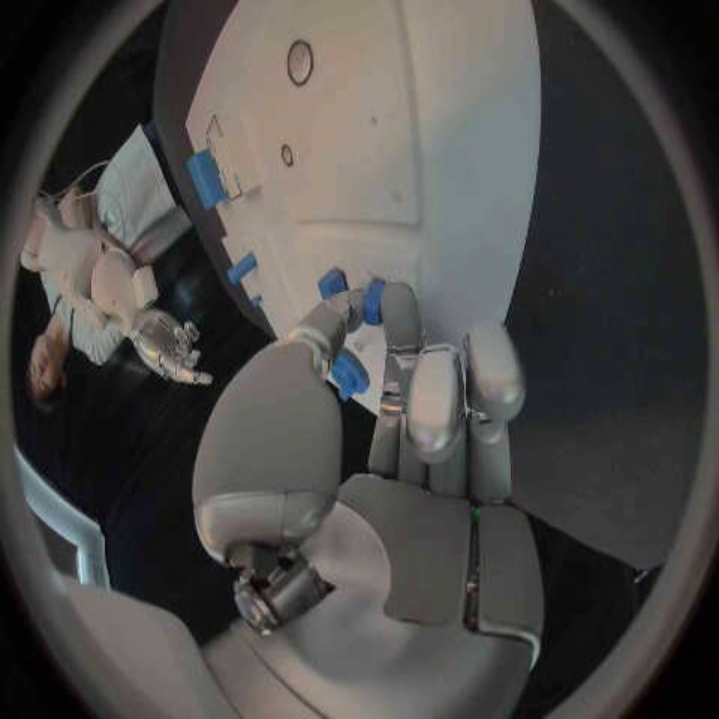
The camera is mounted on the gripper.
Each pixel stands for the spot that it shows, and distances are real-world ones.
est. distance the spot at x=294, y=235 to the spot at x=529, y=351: 19.1cm.
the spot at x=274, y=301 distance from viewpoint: 27.0cm.
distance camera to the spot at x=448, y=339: 12.5cm.
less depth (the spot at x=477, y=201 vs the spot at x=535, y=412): The spot at x=477, y=201.
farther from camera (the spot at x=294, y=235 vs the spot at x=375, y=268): The spot at x=294, y=235.
